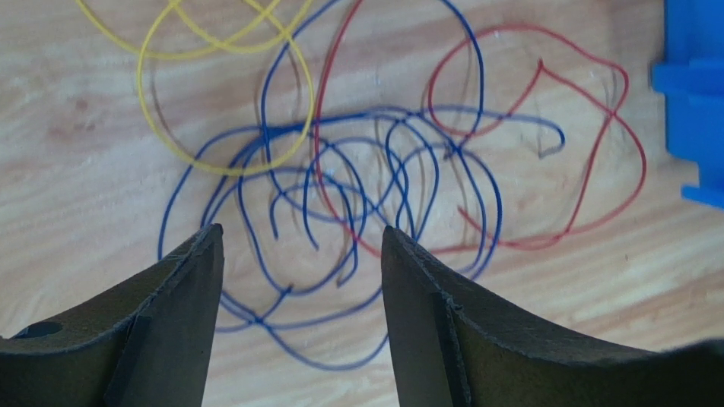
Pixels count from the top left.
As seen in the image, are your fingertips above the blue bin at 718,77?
No.
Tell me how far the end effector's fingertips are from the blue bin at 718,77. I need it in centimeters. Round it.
About 23 cm from the blue bin at 718,77.
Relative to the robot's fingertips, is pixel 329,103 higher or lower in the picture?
Pixel 329,103 is higher in the picture.
